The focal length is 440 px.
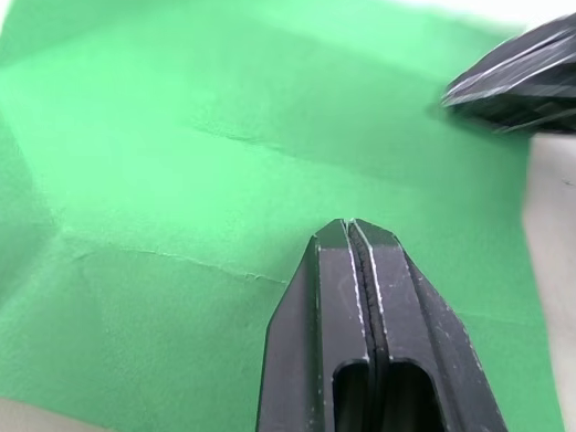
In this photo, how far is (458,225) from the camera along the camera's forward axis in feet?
0.347

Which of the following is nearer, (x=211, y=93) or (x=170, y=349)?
(x=170, y=349)

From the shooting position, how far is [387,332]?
0.060 m

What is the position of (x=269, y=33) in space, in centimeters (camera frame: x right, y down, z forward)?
(-0.5, -5.3, 12.5)

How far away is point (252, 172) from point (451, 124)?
0.060 meters

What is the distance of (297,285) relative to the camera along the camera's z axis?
0.235 ft

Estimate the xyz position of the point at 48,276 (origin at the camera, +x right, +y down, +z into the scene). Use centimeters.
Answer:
(-4.6, 1.2, 8.6)

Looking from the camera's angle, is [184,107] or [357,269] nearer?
[357,269]

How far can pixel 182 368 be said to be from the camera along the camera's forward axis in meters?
0.081

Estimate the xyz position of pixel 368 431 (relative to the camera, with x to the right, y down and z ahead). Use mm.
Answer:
(12, 32, 64)

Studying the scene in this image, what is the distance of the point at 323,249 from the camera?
0.072 meters

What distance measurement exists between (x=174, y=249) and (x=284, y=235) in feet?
0.078

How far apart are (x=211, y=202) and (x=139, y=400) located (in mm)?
43

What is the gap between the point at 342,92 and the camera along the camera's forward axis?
4.78 inches

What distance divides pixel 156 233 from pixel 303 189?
0.116ft

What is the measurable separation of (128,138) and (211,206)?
0.085 feet

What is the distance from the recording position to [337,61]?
12.5 cm

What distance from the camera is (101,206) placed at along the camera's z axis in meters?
0.094

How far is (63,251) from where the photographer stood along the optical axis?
3.48 inches
